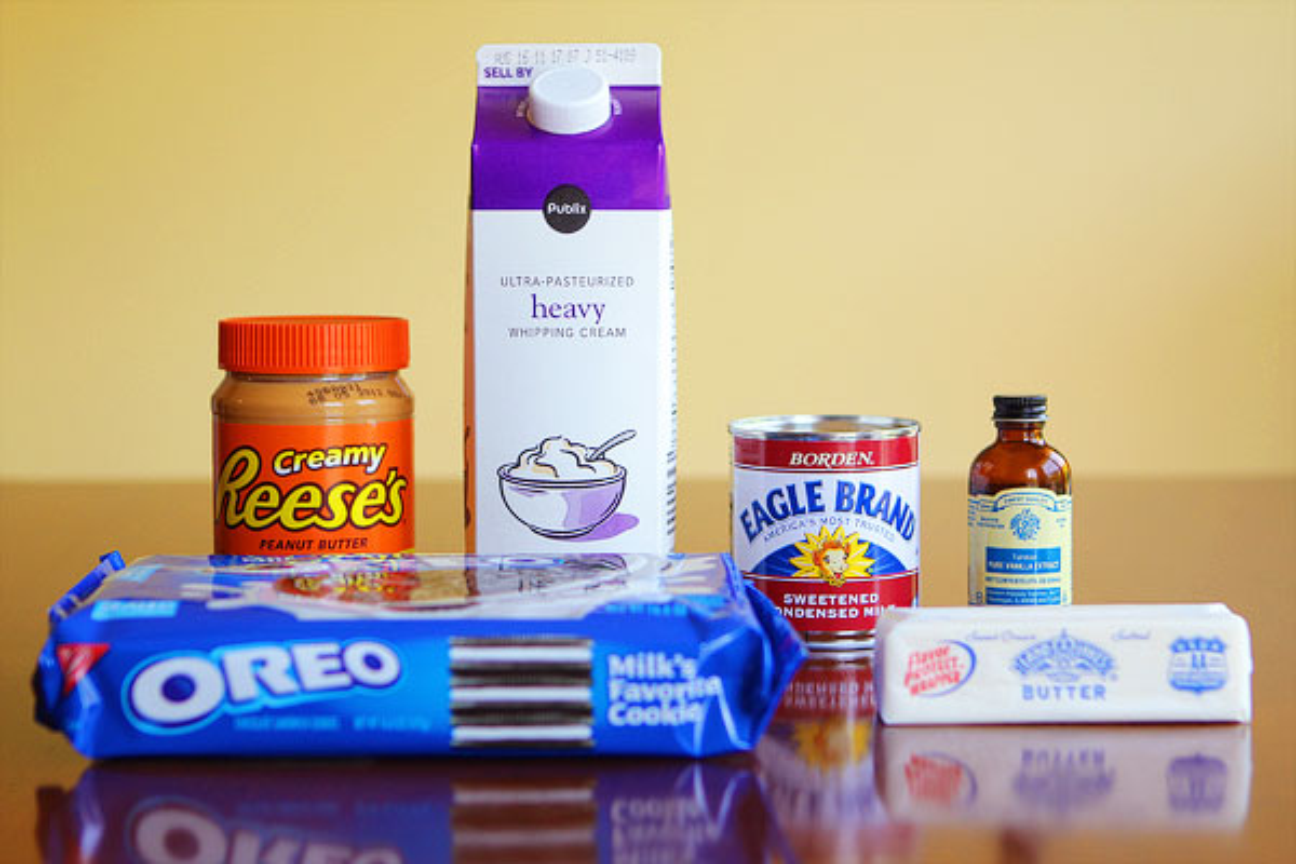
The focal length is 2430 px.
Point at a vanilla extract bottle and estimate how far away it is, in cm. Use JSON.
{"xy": [1020, 513], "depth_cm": 93.4}
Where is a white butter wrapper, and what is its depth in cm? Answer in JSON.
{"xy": [1063, 664], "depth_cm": 81.9}
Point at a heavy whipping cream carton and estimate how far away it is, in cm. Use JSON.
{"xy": [569, 305], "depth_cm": 98.7}
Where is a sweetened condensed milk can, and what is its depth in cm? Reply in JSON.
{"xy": [828, 519], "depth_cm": 91.6}
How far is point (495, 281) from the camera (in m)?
0.987
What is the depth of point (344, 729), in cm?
78.4
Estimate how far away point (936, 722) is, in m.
0.824
